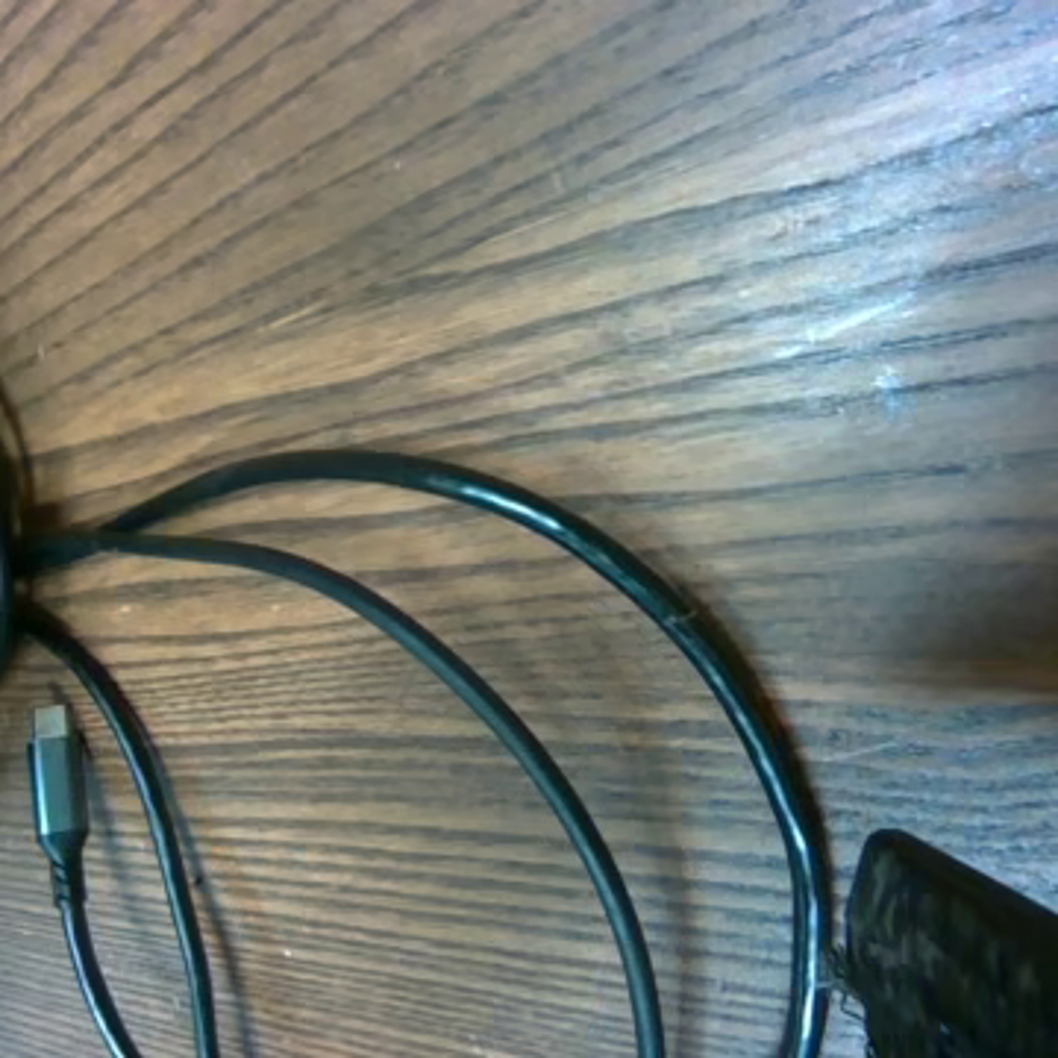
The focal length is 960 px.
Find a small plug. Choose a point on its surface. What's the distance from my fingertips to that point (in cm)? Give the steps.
Where the fingertips would meet: at (389, 874), depth: about 9.5 cm
Small plug: at (57, 750), depth: about 21.1 cm
Forward = object depth - fingertip depth = 21.1 - 9.5 = 11.6 cm
Right of the fingertips: about -7.4 cm
Down from the fingertips: about 1.5 cm
Distance = sqrt(forward^2 + right^2 + down^2) = sqrt(11.6^2 + (-7.4)^2 + 1.5^2) = 13.8 cm
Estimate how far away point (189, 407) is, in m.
0.178
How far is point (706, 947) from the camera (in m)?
0.140
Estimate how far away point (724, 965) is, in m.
0.139
